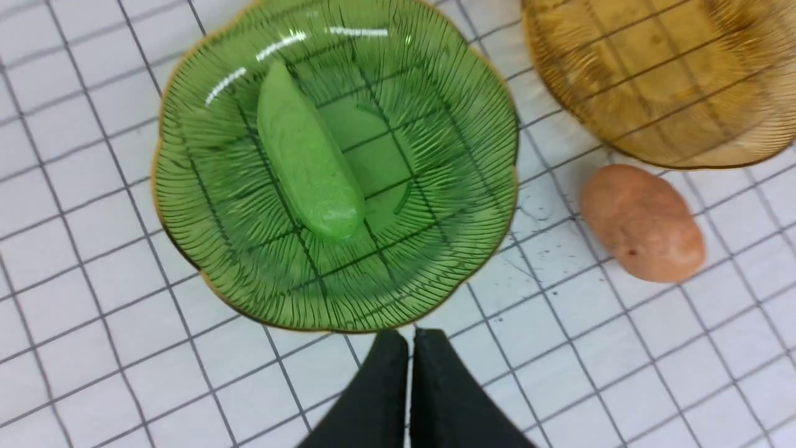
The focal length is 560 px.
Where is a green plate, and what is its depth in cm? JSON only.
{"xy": [407, 92], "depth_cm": 43.1}
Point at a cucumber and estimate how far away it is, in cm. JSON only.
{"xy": [321, 188], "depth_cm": 36.9}
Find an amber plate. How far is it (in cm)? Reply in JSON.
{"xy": [670, 70], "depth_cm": 45.8}
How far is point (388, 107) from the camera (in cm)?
43.0
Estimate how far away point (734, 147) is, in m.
0.432
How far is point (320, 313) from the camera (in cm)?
37.6
